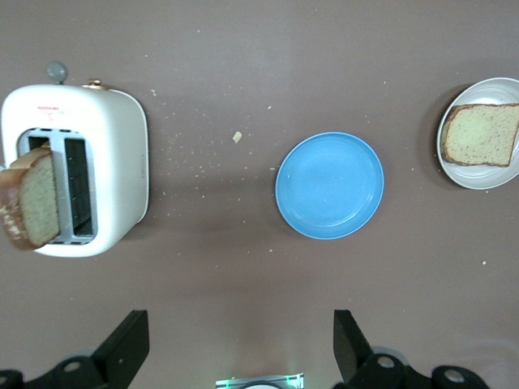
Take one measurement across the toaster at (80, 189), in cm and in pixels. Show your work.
True size ≈ 21.7 cm
Opposite edges: (69, 85), (87, 256)
Apparent size = √((87 - 69)² + (256 - 85)²) = 172 px
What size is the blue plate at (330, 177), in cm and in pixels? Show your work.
True size ≈ 19.6 cm
Opposite edges: (276, 185), (383, 185)
Apparent size = 383 - 276 = 107 px
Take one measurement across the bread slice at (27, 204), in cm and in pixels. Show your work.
True size ≈ 10.6 cm
Opposite edges: (23, 155), (32, 248)
Apparent size = √((32 - 23)² + (248 - 155)²) = 93 px
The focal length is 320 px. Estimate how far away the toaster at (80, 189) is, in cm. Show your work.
Depth = focal length · true size / apparent size = 320 · 21.7 / 172 = 40.4 cm
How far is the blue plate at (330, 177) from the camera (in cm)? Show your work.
Depth = focal length · true size / apparent size = 320 · 19.6 / 107 = 58.6 cm
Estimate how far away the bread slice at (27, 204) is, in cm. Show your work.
Depth = focal length · true size / apparent size = 320 · 10.6 / 93 = 36.5 cm
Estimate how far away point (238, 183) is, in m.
0.57
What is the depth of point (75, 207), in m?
0.42
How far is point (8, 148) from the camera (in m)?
0.38
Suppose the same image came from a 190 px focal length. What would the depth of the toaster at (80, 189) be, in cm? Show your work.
Depth = focal length · true size / apparent size = 190 · 21.7 / 172 = 24.0 cm
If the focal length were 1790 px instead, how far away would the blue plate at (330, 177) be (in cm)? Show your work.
Depth = focal length · true size / apparent size = 1790 · 19.6 / 107 = 327.9 cm
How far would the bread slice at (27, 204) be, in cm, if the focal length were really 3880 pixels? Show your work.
Depth = focal length · true size / apparent size = 3880 · 10.6 / 93 = 442.2 cm
